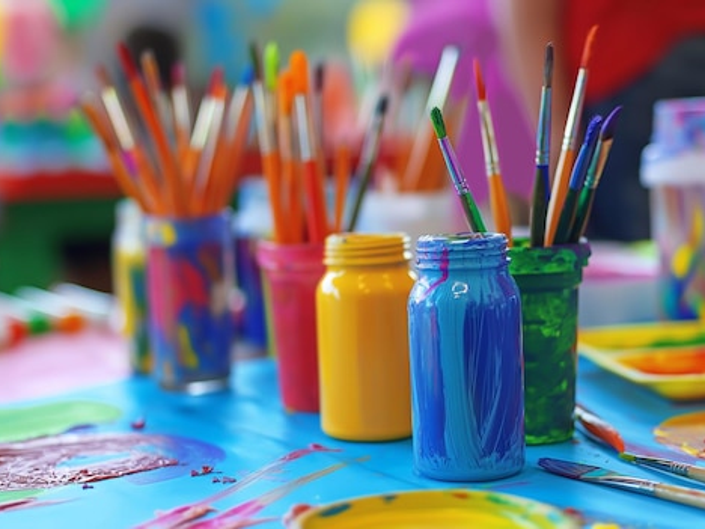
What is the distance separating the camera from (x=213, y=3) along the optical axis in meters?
3.77

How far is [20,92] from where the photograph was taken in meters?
3.13

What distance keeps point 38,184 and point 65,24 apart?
42.5 inches

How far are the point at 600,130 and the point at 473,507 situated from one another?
267 mm

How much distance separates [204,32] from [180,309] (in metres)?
2.92

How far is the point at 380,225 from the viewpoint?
1.08 metres

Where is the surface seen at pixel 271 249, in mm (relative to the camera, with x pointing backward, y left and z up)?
(-889, 70, 13)

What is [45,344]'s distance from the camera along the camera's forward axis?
4.24ft

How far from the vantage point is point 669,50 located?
5.49ft

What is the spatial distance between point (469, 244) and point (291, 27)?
348 centimetres

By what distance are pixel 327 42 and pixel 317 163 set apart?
3288 millimetres

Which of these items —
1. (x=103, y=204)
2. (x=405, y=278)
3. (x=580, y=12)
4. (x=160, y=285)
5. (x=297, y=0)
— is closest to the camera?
(x=405, y=278)

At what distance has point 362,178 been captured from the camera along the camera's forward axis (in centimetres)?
90

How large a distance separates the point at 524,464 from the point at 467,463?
5 centimetres

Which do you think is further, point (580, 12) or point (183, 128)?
point (580, 12)

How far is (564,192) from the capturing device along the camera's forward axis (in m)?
0.71

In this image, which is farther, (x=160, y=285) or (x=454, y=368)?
(x=160, y=285)

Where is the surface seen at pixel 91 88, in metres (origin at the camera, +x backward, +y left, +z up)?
(-3.46, 0.88, 0.59)

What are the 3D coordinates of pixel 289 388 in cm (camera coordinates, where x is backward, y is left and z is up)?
(-87, 5, -11)

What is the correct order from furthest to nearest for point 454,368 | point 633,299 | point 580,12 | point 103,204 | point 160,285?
1. point 103,204
2. point 580,12
3. point 633,299
4. point 160,285
5. point 454,368

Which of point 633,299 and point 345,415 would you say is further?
point 633,299

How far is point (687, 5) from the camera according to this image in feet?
5.45

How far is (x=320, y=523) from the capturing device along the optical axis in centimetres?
58
